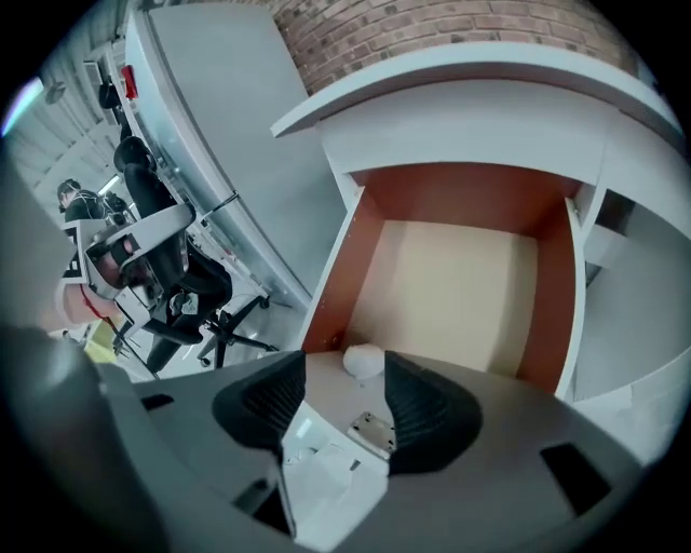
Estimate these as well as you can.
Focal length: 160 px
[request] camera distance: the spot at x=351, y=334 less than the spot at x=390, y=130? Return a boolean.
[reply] False
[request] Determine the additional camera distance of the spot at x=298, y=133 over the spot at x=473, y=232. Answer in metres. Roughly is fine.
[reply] 0.28
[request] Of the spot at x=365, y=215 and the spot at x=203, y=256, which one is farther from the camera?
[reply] spot at x=203, y=256
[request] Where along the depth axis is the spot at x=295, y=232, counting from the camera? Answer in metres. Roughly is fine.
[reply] 0.62
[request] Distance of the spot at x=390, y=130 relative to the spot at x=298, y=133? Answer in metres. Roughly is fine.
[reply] 0.59
